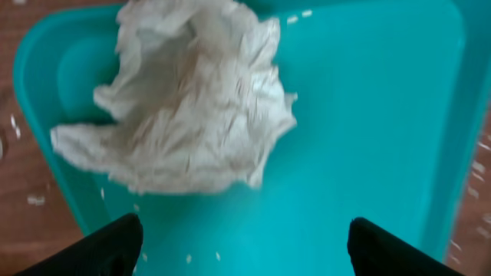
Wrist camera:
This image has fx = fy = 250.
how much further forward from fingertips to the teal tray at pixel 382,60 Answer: 10.9 cm.
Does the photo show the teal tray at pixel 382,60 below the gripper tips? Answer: No.
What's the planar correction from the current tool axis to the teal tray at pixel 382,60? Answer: 9.6 cm right, 4.5 cm up.
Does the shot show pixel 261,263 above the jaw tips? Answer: No.
